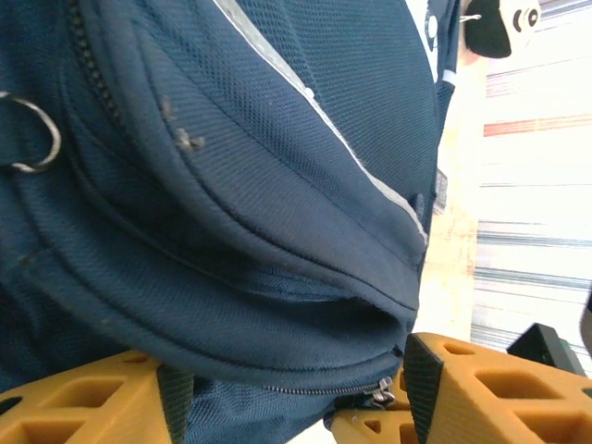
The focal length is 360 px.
- which direction should the robot hand go, and how much, to face the student bag at pixel (259,185) straight on
- Left by 0.008 m, up by 0.045 m
